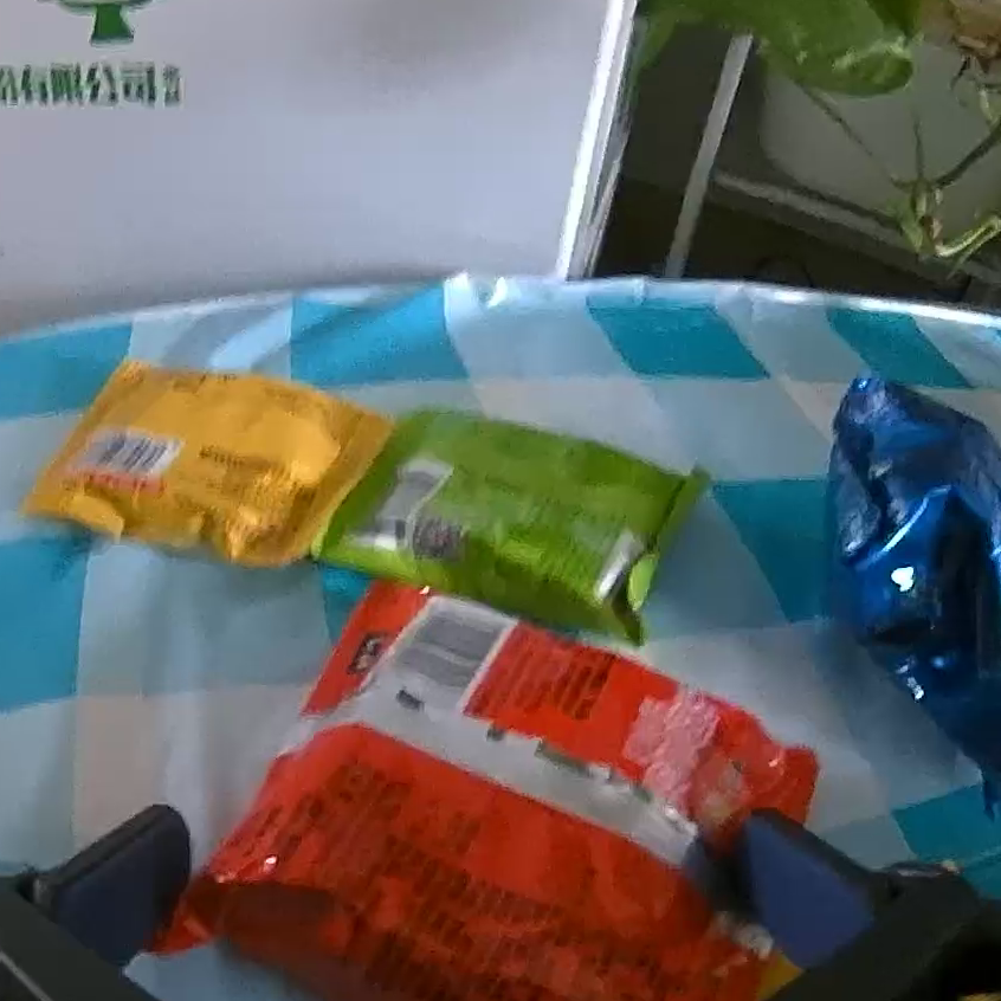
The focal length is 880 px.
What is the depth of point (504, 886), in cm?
12.2
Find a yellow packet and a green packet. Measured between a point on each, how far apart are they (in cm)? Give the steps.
Yellow packet: pixel (240, 466), depth ~ 20.5 cm
Green packet: pixel (530, 521), depth ~ 20.1 cm
Difference in the image plane ~ 7.0 cm
Depth difference = 20.5 - 20.1 = 0.4 cm
Straight-line distance = sqrt(difference in the image plane**2 + depth difference**2) = sqrt(7.0**2 + 0.4**2) = 7.0 cm
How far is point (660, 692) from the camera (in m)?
0.15
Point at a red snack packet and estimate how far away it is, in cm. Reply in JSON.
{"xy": [464, 851], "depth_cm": 12.5}
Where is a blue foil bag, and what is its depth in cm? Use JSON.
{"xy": [931, 525], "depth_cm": 16.1}
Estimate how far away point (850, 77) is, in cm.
18.2
